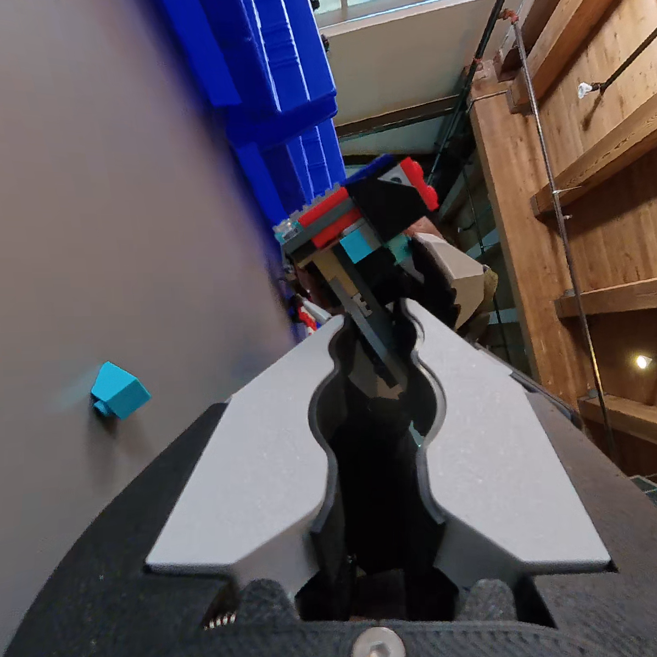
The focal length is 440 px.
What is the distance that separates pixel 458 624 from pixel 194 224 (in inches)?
9.65

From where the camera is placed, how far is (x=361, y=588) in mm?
265

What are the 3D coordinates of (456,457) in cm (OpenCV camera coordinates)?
(2.4, 2.4, 7.7)

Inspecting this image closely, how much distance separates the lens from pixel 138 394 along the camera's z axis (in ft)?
0.419

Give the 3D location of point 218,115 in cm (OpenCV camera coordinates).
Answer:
(-9.1, -18.1, 41.0)

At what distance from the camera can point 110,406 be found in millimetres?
123

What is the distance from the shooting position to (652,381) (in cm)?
383.0

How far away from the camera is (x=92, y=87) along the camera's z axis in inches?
7.26

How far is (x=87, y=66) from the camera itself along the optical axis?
187mm

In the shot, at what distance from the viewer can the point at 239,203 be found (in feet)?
1.312

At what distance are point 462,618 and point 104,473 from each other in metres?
0.102

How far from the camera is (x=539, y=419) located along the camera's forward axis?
8.3 centimetres

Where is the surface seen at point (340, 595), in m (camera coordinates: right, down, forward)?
(0.009, 0.165, 0.259)

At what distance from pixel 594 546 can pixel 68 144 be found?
178mm

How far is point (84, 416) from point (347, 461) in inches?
7.52

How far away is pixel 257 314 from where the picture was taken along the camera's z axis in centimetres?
34.5

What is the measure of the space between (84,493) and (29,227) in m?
0.069
